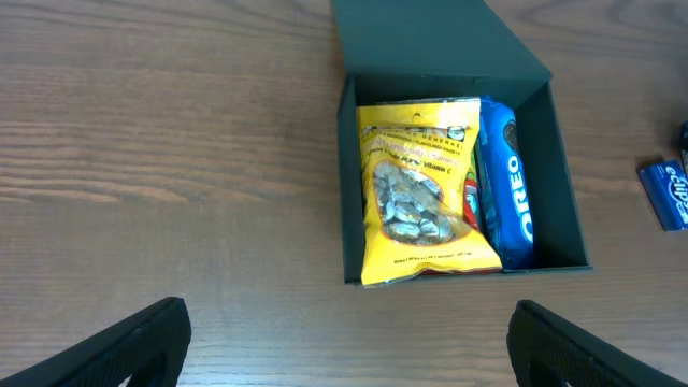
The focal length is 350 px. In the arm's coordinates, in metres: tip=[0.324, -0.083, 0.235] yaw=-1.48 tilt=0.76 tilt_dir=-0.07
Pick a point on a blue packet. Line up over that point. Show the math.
Blue packet: at (507, 220)
Spot straight below the gripper: (305, 303)
Gap right in the picture ≈ 0.186 m
Gap up in the picture ≈ 0.077 m
Picture right, in the arm's axes = (cos(yaw), sin(yaw)) = (cos(-1.48), sin(-1.48)) = (0.091, -0.996)
Picture up, in the arm's axes = (-sin(yaw), cos(yaw)) = (0.996, 0.091)
Move = gap right × picture right + gap up × picture up = 0.186 × (0.091, -0.996) + 0.077 × (0.996, 0.091) = (0.094, -0.178) m
Goal = tip + move = (0.324, -0.083) + (0.094, -0.178) = (0.418, -0.261) m
Distance to move = √(0.094² + (-0.178)²) = 0.201 m
Lined up before the move (within 0.02 m)? 0.201 ≥ 0.02, so no
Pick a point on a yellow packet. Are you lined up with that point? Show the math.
Yellow packet: at (416, 135)
Spot straight below the gripper: (305, 303)
Gap right in the picture ≈ 0.083 m
Gap up in the picture ≈ 0.137 m
Picture right, in the arm's axes = (cos(yaw), sin(yaw)) = (cos(-1.48), sin(-1.48)) = (0.091, -0.996)
Picture up, in the arm's axes = (-sin(yaw), cos(yaw)) = (0.996, 0.091)
Move = gap right × picture right + gap up × picture up = 0.083 × (0.091, -0.996) + 0.137 × (0.996, 0.091) = (0.144, -0.070) m
Goal = tip + move = (0.324, -0.083) + (0.144, -0.070) = (0.468, -0.153) m
Distance to move = √(0.144² + (-0.070)²) = 0.160 m
Lined up (within 0.02 m)? 0.160 ≥ 0.02, so no
